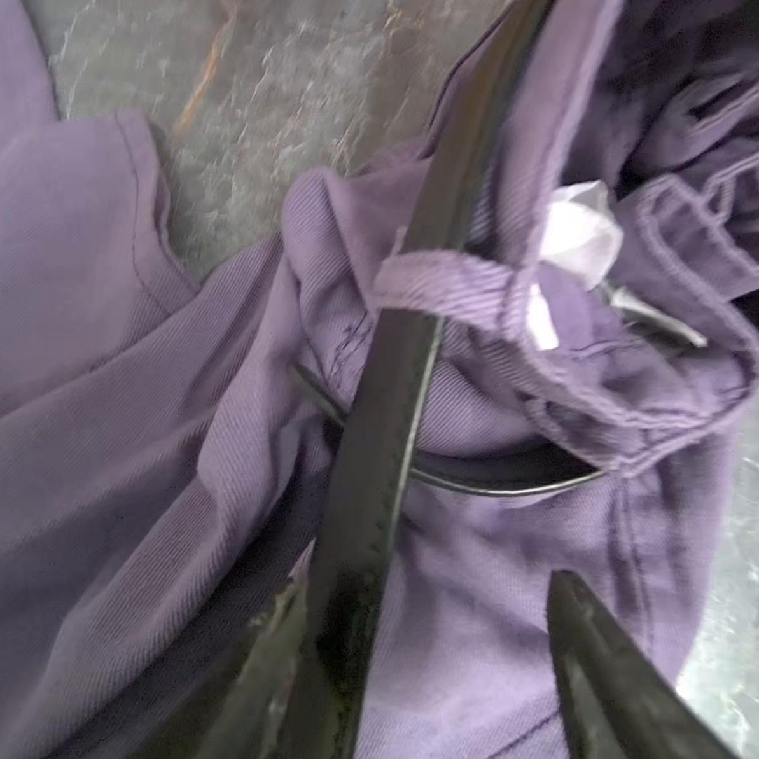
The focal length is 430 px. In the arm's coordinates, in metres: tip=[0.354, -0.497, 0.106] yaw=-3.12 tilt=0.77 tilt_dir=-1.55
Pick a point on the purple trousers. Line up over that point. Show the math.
Purple trousers: pixel (85, 431)
Spot straight below the gripper: (430, 560)
Gap right in the image ≈ -0.135 m
Gap up in the image ≈ 0.046 m
Image right, in the arm's axes = (cos(yaw), sin(yaw)) = (cos(-3.12), sin(-3.12)) = (-1.000, -0.022)
Image up, in the arm's axes = (-sin(yaw), cos(yaw)) = (0.022, -1.000)
Move = gap right × image right + gap up × image up = -0.135 × (-1.000, -0.022) + 0.046 × (0.022, -1.000) = (0.136, -0.043) m
New position = tip + move = (0.354, -0.497) + (0.136, -0.043) = (0.490, -0.540) m
Distance to move = √(0.136² + (-0.043)²) = 0.143 m
Lined up before the move (within 0.02 m)? 0.143 ≥ 0.02, so no
